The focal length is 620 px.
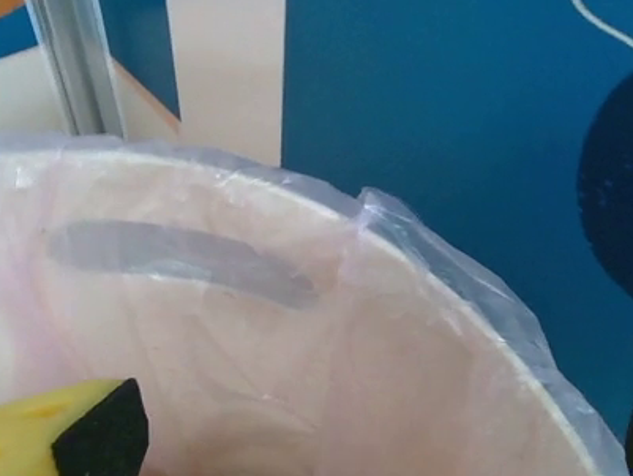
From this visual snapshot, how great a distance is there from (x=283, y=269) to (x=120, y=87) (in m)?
0.36

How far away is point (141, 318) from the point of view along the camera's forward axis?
0.770 feet

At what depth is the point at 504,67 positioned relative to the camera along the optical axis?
0.20m

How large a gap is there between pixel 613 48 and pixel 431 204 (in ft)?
0.38

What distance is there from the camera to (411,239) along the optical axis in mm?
169

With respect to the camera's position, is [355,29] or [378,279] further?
[355,29]

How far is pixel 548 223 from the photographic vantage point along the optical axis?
0.725ft

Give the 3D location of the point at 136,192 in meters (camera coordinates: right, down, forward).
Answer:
(-0.053, -0.014, 0.190)

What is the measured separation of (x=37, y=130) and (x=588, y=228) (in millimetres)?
471

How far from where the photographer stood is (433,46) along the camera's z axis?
0.725 feet

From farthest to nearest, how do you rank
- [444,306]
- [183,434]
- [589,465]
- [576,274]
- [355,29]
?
[183,434]
[355,29]
[576,274]
[444,306]
[589,465]

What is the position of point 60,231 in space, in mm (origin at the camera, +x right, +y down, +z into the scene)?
(-79, -2, 200)

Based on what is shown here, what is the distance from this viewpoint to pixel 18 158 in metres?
0.18

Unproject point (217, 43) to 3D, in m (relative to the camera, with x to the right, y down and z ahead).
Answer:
(-0.056, -0.109, 0.348)

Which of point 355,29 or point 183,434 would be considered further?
point 183,434

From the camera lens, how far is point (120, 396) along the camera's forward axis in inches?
3.64

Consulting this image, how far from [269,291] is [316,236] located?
3.6 cm

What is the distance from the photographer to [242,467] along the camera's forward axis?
280 millimetres

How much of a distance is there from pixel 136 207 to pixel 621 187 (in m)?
0.15

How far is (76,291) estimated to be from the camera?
222mm

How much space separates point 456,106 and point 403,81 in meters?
0.03

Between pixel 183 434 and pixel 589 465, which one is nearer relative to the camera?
pixel 589 465

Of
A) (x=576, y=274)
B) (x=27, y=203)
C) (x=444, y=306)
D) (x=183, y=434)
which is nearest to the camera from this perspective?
(x=444, y=306)
